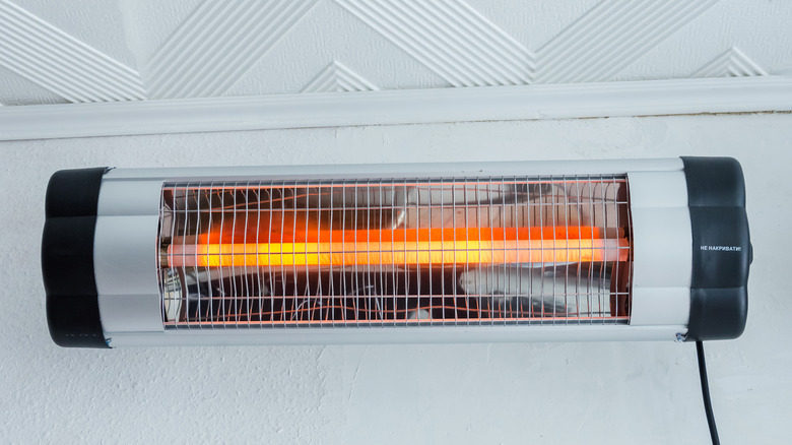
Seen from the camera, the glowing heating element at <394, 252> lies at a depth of 54.6 centimeters.
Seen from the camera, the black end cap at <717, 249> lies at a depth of 53.1 centimeters.
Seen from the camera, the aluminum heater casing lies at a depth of 53.5 centimeters.
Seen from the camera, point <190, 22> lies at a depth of 70.3 centimeters.
